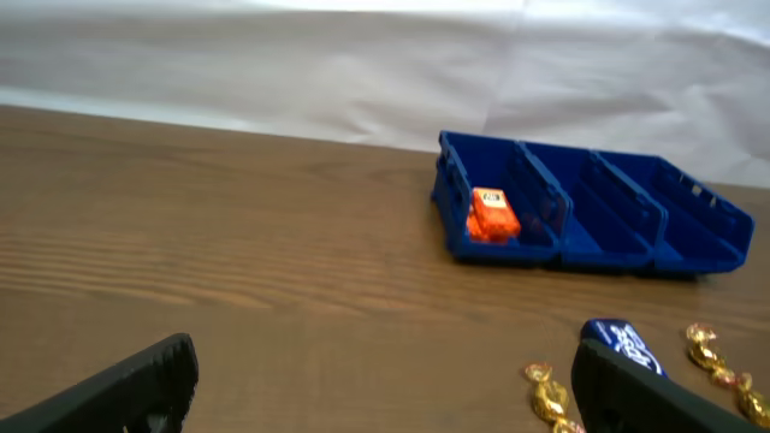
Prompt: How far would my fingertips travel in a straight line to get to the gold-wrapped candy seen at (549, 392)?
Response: 24.2 centimetres

